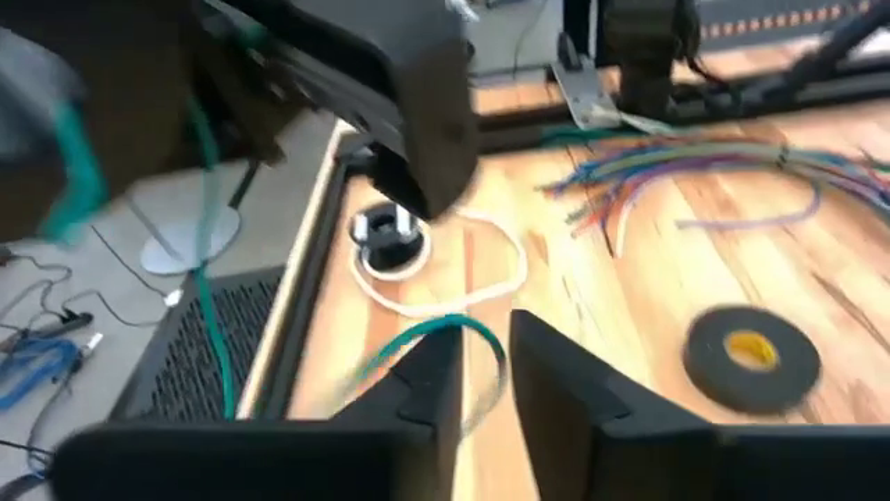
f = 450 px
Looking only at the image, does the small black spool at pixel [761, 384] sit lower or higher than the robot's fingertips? lower
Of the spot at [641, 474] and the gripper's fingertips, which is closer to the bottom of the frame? the spot at [641, 474]
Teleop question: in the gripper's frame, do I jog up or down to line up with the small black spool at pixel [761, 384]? down
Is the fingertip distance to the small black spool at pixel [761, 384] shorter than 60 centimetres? yes
